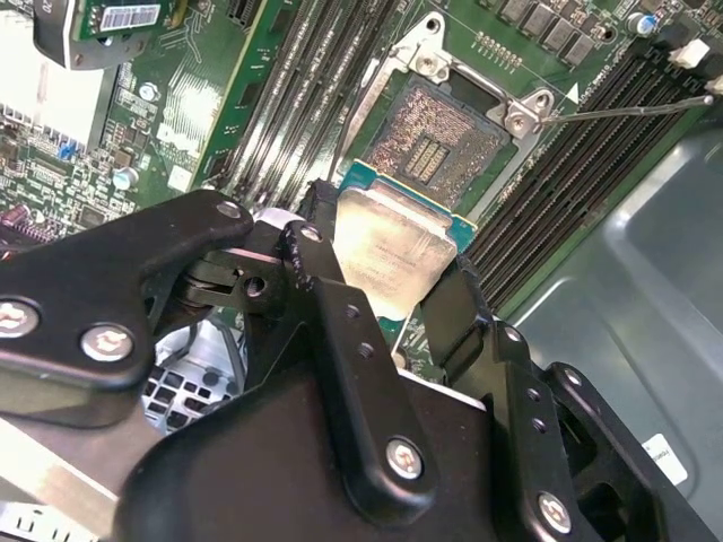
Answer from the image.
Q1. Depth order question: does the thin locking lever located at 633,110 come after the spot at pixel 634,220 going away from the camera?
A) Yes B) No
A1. B

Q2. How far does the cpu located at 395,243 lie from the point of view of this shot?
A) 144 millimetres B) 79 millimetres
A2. A

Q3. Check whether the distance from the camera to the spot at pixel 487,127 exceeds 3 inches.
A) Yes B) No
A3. A

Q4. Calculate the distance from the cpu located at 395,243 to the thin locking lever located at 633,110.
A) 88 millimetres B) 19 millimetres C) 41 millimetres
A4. A

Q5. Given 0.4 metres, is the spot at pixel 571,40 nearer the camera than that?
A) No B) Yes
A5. B

